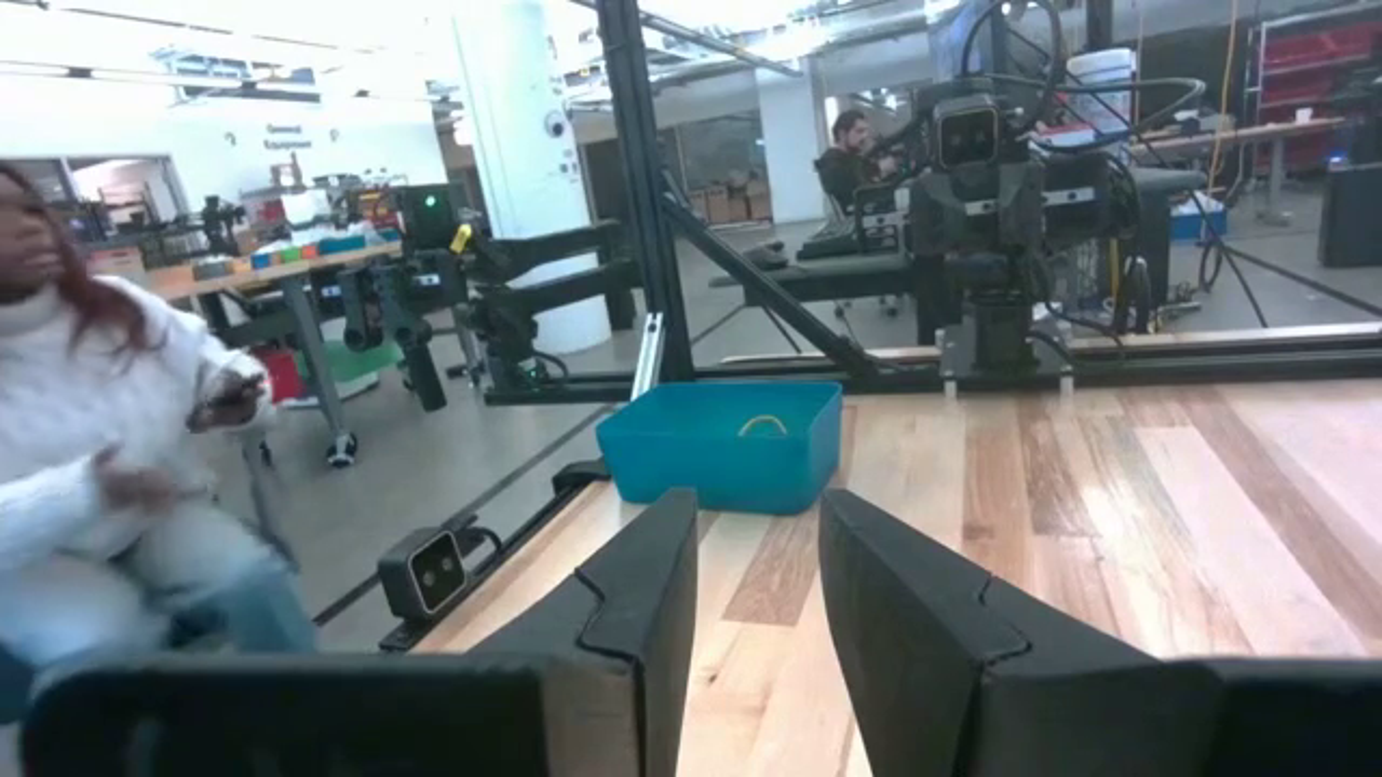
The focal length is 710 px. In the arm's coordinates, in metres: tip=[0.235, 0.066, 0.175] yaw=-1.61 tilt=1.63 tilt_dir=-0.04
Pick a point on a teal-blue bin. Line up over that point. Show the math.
Teal-blue bin: pixel (737, 441)
Going straight down, the gripper lands: below the picture
Error right in the picture: about 0.003 m
Error up in the picture: about 0.385 m
Picture right, in the arm's axes = (cos(yaw), sin(yaw)) = (cos(-1.61), sin(-1.61)) = (-0.039, -0.999)
Picture up, in the arm's axes = (-sin(yaw), cos(yaw)) = (0.999, -0.039)
Move = error right * picture right + error up * picture up = 0.003 * (-0.039, -0.999) + 0.385 * (0.999, -0.039) = (0.384, -0.018) m
Target = tip + move = (0.235, 0.066) + (0.384, -0.018) = (0.619, 0.048) m
Length of the move = sqrt(0.384^2 + (-0.018)^2) = 0.384 m
Lined up to begin with (within 0.02 m)? 0.384 >= 0.02, so no
